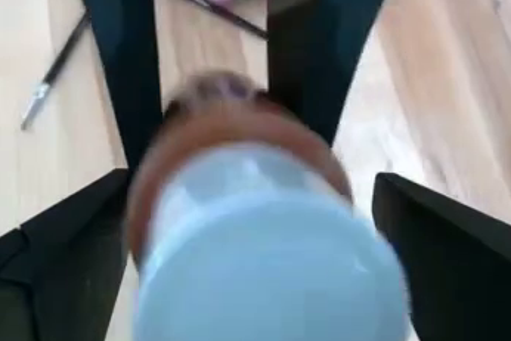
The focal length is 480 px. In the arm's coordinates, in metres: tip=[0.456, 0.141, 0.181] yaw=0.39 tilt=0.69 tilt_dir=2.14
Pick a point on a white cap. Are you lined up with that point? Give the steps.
White cap: pixel (273, 295)
Where the gripper would land if lowered vertically: (255, 189)
Offset right in the picture ≈ 0.005 m
Offset up in the picture ≈ -0.019 m
Picture right, in the arm's axes = (cos(yaw), sin(yaw)) = (cos(0.39), sin(0.39)) = (0.925, 0.380)
Picture up, in the arm's axes = (-sin(yaw), cos(yaw)) = (-0.380, 0.925)
Move = offset right × picture right + offset up × picture up = 0.005 × (0.925, 0.380) + (-0.019) × (-0.380, 0.925) = (0.012, -0.016) m
Goal = tip + move = (0.456, 0.141) + (0.012, -0.016) = (0.468, 0.125) m
Distance to move = √(0.012² + (-0.016)²) = 0.02000 m
Lined up (within 0.02 m)? 0.02000 ≥ 0.02, so no
